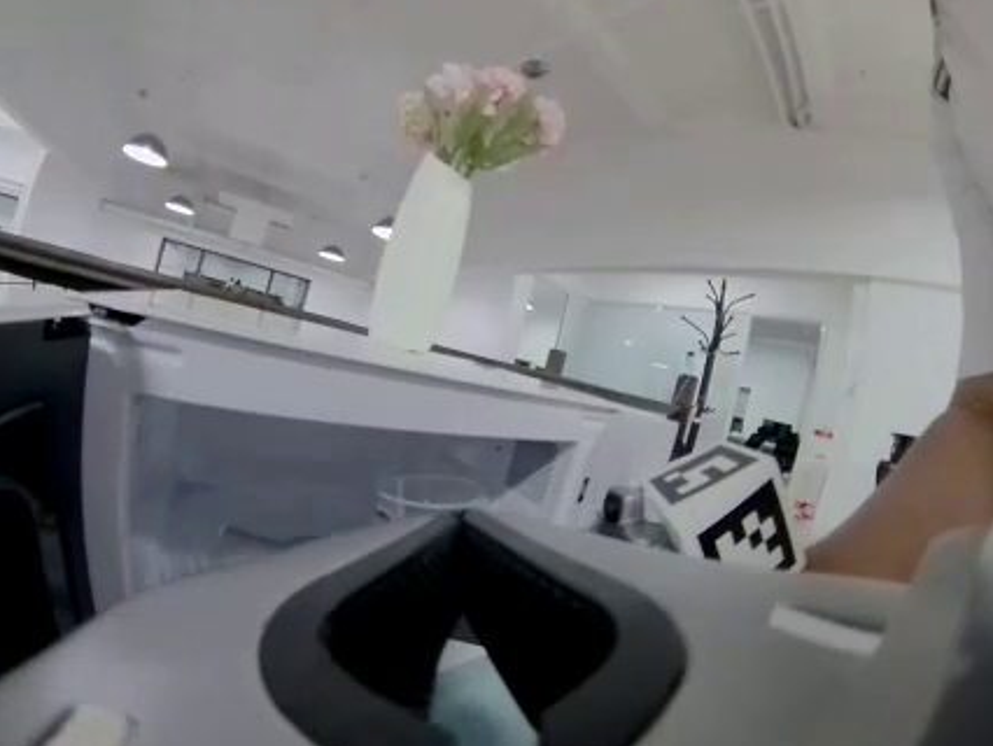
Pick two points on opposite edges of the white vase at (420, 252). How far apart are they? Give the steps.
Real span ~ 6.6 cm
Opposite edges: (388, 243), (458, 263)
Span in pixels = sqrt((458 - 388)**2 + (263 - 243)**2) = 73 px
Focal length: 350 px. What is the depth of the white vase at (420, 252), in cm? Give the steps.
Distance = focal length * real span / span in pixels = 350 * 6.6 / 73 = 31.6 cm
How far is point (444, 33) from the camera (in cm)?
241.5
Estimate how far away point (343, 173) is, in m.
5.125
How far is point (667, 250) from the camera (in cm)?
272.5
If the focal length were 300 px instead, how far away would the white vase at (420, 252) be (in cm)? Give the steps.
Distance = focal length * real span / span in pixels = 300 * 6.6 / 73 = 27.1 cm
